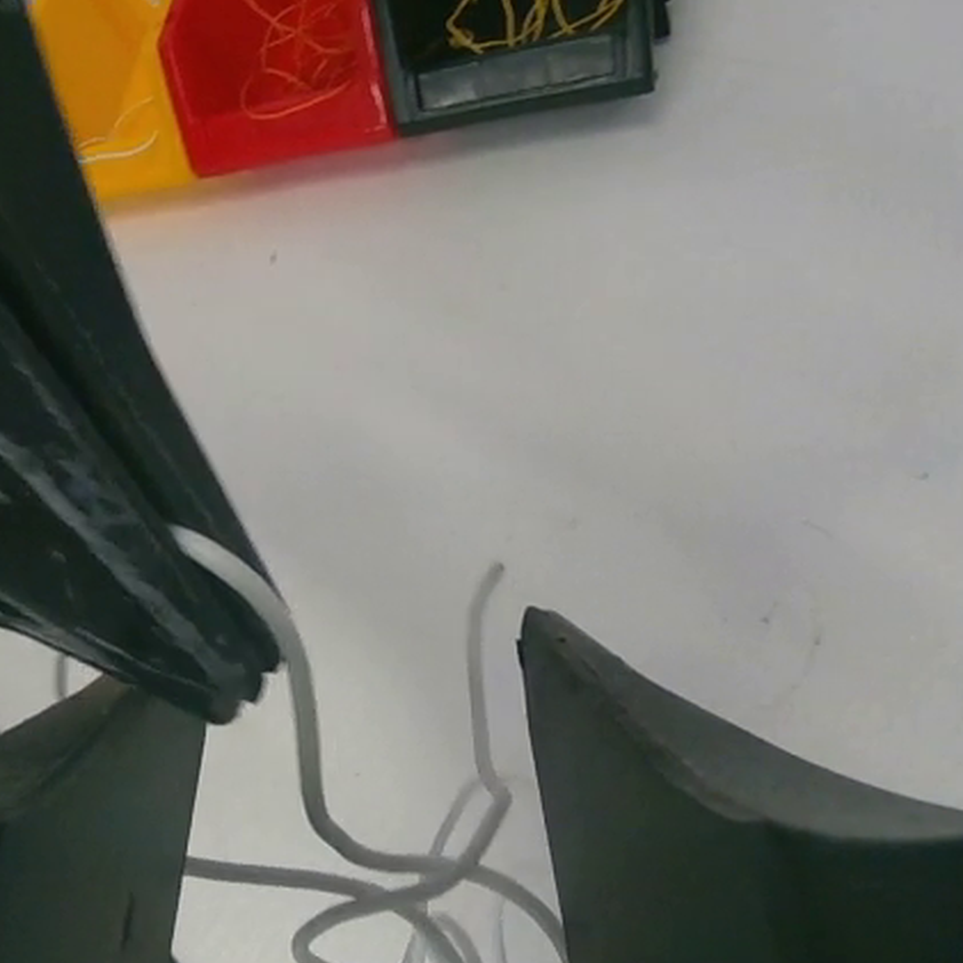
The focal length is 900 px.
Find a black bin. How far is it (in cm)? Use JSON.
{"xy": [444, 81], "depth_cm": 40.3}
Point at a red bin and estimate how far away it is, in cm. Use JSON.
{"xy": [271, 60], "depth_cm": 46.1}
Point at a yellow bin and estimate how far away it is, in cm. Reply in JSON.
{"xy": [99, 19], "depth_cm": 55.5}
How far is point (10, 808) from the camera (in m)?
0.074
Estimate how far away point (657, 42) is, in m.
0.411
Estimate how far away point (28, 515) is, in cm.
9.8
